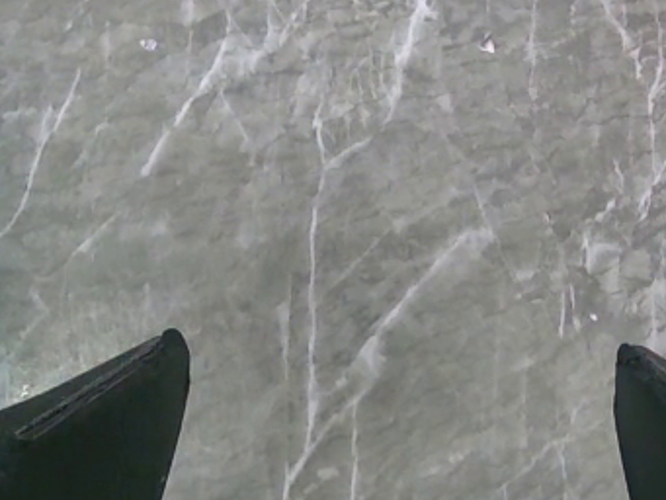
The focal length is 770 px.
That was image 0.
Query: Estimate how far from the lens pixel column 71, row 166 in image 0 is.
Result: around 351 millimetres
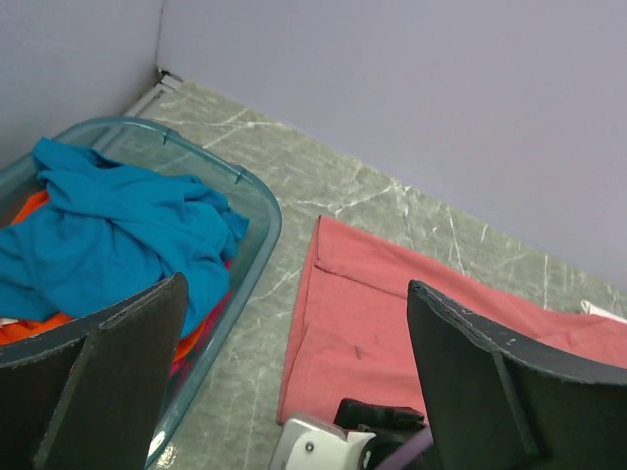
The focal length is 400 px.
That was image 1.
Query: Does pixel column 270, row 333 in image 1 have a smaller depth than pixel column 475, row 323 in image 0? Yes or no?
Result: no
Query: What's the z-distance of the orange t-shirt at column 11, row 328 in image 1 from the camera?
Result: around 324 millimetres
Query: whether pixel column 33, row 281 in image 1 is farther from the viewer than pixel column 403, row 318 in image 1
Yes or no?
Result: no
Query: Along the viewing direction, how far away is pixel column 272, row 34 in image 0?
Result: around 392 millimetres
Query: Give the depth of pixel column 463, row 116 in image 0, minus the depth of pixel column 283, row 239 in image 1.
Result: -145 millimetres
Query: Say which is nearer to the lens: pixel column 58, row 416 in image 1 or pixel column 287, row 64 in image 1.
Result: pixel column 58, row 416 in image 1
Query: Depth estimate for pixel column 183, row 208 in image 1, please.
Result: around 365 millimetres
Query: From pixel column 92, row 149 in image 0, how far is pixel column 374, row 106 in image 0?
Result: around 135 millimetres
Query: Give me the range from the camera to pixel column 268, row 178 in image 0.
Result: around 369 millimetres
